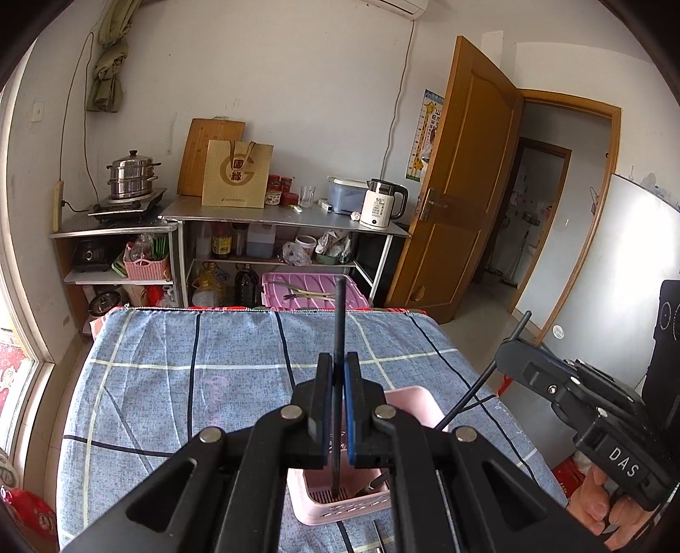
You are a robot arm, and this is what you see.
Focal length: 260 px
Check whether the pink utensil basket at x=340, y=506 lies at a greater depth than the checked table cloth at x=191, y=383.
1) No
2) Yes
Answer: 1
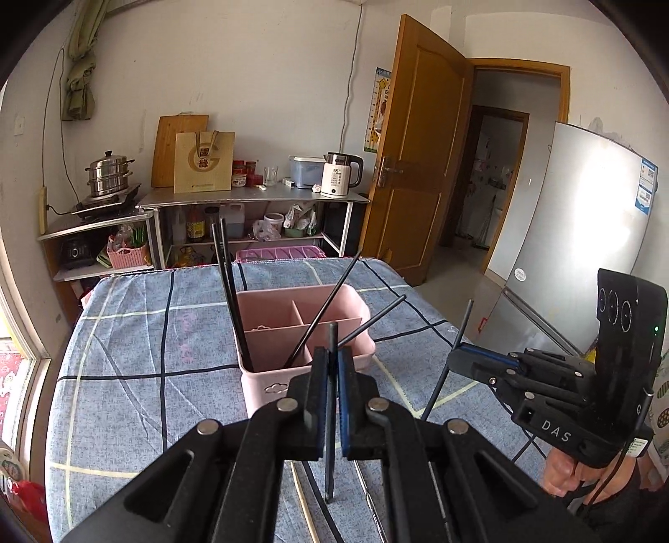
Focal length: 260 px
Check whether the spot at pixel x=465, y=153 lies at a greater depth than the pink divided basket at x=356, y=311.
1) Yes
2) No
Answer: 1
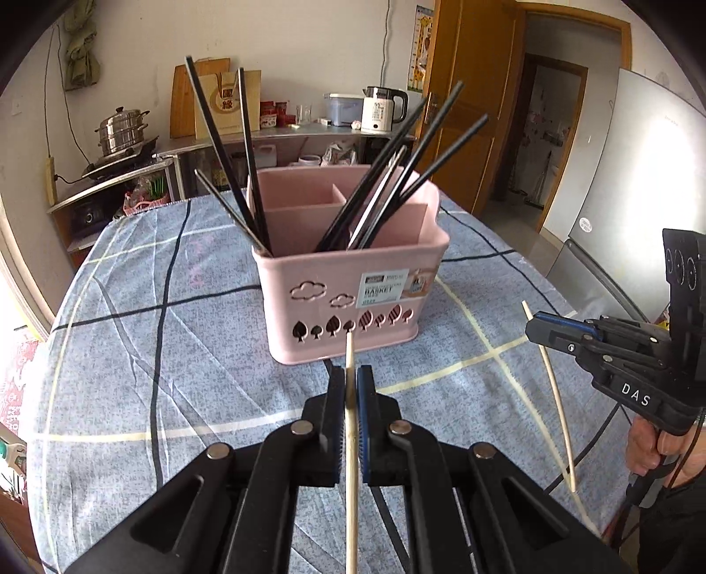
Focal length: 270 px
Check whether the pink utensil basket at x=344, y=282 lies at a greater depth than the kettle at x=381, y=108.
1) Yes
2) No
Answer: 2
